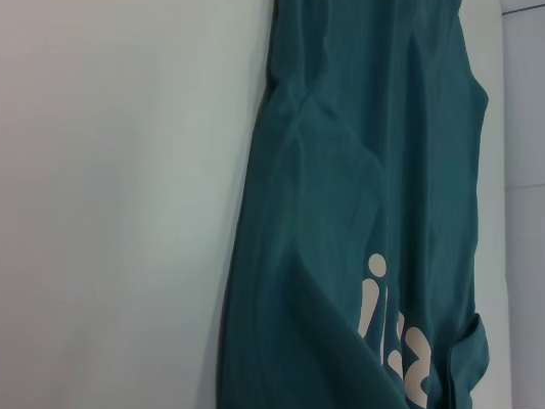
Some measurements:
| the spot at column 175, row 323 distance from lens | 190mm |
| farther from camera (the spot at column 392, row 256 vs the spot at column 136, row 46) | the spot at column 392, row 256 |
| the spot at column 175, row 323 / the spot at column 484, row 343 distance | 408mm |
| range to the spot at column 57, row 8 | 159mm |
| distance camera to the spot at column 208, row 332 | 206mm |
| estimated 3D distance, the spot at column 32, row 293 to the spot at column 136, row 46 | 82mm |
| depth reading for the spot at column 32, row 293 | 143mm |
